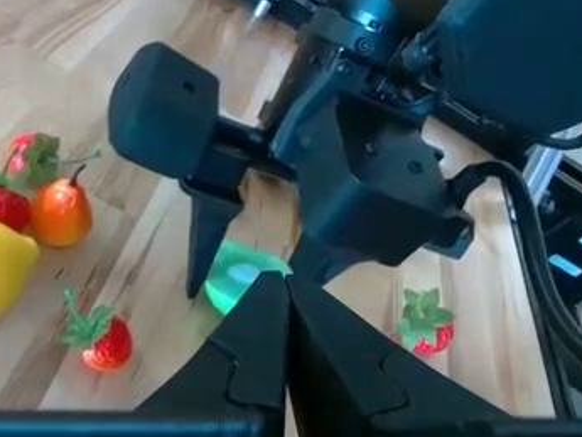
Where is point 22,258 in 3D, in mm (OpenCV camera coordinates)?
(-111, 17, 215)

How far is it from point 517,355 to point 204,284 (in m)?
0.255

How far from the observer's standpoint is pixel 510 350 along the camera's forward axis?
418 millimetres

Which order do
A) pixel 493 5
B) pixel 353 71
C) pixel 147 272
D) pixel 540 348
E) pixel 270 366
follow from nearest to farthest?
pixel 270 366 → pixel 493 5 → pixel 353 71 → pixel 147 272 → pixel 540 348

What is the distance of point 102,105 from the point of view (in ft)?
1.127

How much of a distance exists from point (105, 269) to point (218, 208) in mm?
73

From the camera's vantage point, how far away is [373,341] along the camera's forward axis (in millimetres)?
76

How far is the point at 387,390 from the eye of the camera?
0.064 m

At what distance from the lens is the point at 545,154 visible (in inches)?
22.48

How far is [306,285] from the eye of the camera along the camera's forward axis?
3.90 inches

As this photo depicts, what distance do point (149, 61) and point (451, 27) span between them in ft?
0.431

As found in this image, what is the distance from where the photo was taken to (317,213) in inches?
7.95

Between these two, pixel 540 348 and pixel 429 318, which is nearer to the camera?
pixel 429 318

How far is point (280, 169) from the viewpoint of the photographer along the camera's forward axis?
0.261 metres

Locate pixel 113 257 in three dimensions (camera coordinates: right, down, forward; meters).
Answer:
(-0.093, 0.020, 0.277)

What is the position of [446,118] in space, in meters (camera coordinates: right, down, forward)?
(0.167, -0.109, 0.614)

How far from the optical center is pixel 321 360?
75mm

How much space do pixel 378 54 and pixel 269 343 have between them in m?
0.176

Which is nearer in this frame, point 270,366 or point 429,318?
point 270,366

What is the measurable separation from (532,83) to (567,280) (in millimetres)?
627

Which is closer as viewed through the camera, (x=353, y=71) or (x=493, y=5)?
(x=493, y=5)

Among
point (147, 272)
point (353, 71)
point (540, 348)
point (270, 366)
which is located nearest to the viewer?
point (270, 366)

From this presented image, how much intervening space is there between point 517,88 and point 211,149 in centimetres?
12.1
